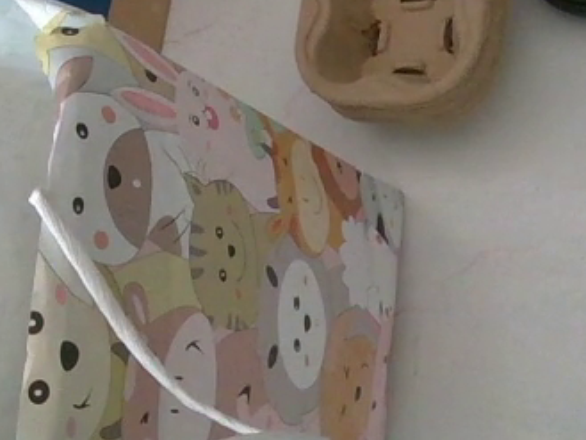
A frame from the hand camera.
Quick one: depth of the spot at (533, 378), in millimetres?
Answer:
365 millimetres
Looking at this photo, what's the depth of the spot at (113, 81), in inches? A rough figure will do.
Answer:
8 inches
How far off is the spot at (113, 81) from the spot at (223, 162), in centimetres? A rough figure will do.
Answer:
6 centimetres
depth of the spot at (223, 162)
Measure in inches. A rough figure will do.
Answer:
10 inches
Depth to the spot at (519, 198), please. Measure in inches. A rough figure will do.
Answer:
15 inches
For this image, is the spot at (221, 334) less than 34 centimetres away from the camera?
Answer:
Yes
